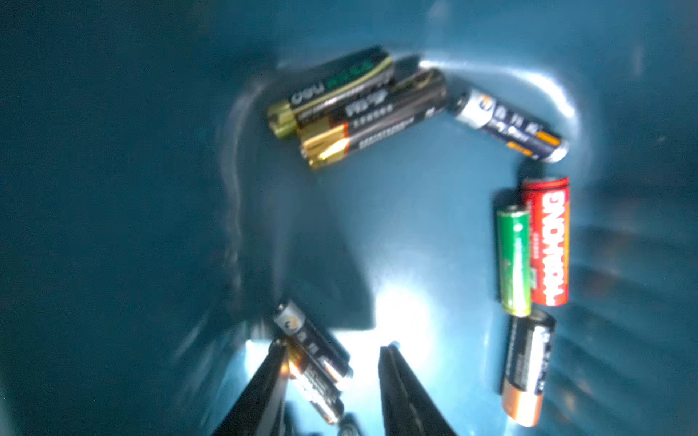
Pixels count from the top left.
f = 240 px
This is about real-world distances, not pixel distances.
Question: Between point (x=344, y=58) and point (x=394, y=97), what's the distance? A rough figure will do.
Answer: about 2 cm

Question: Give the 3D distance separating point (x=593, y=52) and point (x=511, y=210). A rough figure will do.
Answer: about 5 cm

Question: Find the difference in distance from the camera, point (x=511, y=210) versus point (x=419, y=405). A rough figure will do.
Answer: about 3 cm

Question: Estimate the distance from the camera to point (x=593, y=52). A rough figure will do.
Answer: about 7 cm

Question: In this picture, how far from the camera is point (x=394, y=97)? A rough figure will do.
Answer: about 8 cm

